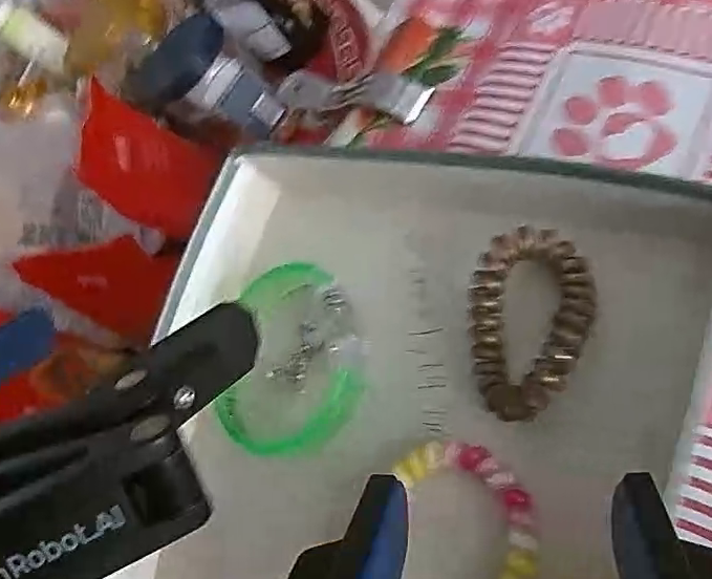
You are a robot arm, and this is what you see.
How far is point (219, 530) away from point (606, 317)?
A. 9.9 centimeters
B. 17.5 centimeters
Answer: B
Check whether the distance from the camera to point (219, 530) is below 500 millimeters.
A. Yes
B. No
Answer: A
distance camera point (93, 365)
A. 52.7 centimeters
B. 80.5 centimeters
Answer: A
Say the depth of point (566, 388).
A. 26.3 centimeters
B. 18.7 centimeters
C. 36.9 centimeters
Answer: B
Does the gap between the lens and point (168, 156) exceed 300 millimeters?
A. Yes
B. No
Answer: A
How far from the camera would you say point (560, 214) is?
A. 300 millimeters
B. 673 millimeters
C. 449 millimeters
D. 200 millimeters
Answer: D
